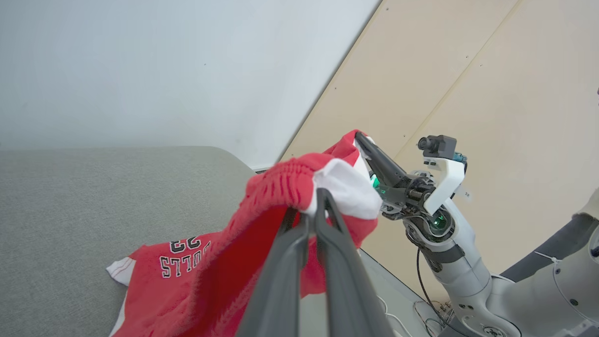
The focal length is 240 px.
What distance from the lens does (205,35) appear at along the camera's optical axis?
0.696 m

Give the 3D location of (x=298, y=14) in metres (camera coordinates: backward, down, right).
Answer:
(-0.960, -0.609, -0.003)

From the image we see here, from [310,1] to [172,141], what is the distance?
2.487ft

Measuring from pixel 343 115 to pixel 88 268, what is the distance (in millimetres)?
1288

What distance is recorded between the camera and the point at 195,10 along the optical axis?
633 mm

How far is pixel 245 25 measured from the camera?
788 mm

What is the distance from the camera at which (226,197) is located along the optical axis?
634 millimetres

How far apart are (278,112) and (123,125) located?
71.9 centimetres

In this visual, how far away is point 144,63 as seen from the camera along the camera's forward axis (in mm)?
602

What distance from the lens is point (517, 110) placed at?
89.4 centimetres

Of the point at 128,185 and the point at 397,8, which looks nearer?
the point at 128,185

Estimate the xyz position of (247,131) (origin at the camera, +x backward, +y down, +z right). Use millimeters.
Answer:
(-1107, -166, -233)

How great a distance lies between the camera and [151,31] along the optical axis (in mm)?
576

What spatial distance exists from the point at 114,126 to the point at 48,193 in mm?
305

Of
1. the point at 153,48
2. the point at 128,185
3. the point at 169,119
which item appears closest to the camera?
the point at 128,185

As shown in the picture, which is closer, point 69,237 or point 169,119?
point 69,237

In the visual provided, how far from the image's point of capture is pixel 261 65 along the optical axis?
94.9cm

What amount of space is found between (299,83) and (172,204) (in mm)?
943

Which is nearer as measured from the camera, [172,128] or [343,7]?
[172,128]

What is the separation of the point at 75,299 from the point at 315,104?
1.422 m

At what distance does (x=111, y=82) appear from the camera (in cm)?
56.2

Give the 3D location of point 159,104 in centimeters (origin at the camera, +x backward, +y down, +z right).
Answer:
(-69.3, -18.3, -39.8)

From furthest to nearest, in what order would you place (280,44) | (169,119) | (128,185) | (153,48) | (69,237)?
1. (280,44)
2. (169,119)
3. (153,48)
4. (128,185)
5. (69,237)
